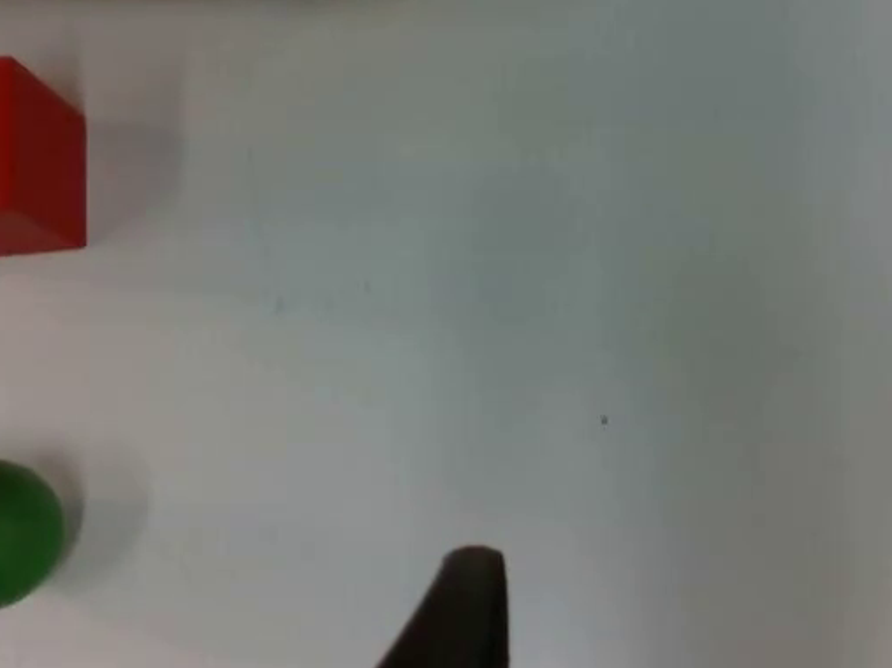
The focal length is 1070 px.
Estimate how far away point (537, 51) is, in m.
0.379
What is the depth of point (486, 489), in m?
0.348
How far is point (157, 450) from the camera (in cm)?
35.4
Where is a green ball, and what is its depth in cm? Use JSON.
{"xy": [13, 533], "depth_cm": 31.6}
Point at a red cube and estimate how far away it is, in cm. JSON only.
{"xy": [25, 160], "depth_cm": 32.6}
